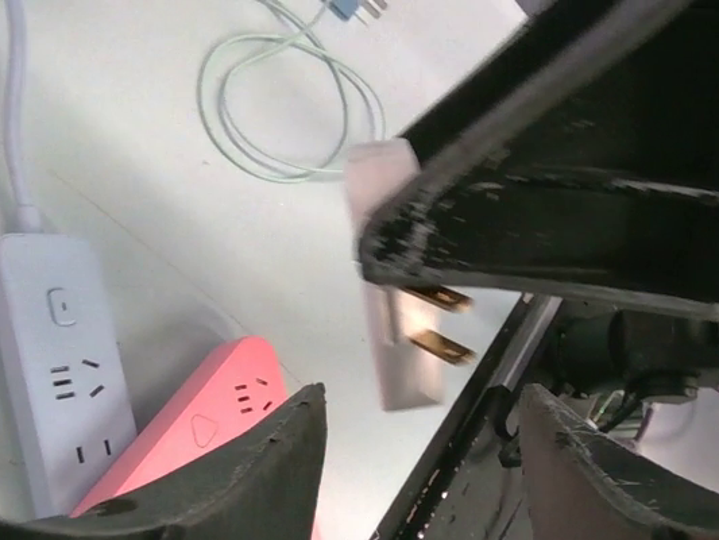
Query: If a function returns true when its first argument is farther from the camera, does `check(the grey-white power strip at (68, 371), the adaptor at (402, 353))` return true?
Result: yes
Query: If a crop mistakenly cut the grey-white power strip at (68, 371) out of the photo, which half was removed, left or right?
Result: left
Query: Pick the item nearer the photo's left edge: the grey-white power strip at (68, 371) or the adaptor at (402, 353)?
Result: the grey-white power strip
